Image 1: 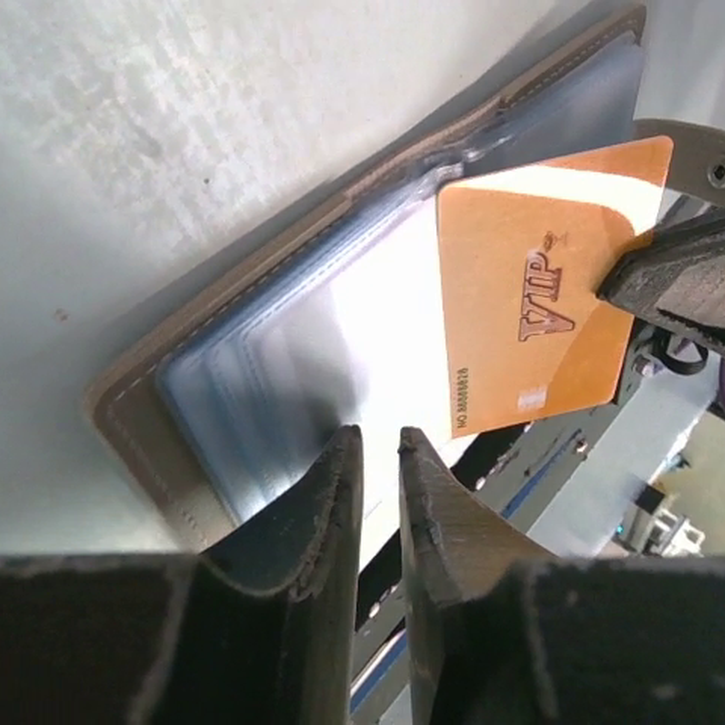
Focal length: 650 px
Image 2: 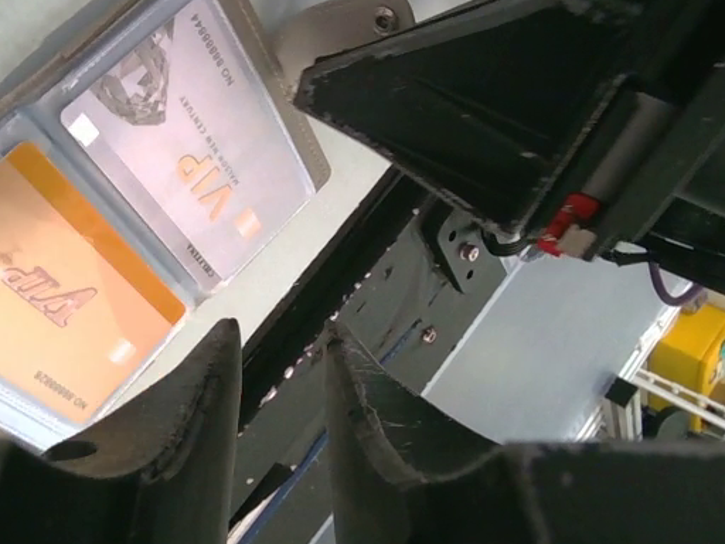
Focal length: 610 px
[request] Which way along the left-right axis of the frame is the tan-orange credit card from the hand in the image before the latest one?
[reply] Right.
